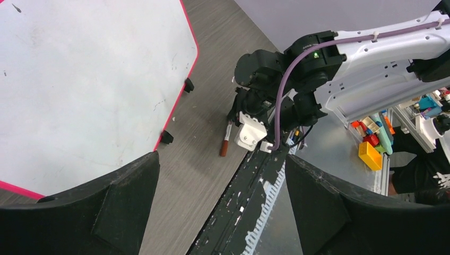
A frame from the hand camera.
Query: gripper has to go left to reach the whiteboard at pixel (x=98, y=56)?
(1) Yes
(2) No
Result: 1
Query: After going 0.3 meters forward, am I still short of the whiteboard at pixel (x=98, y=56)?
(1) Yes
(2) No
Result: 2
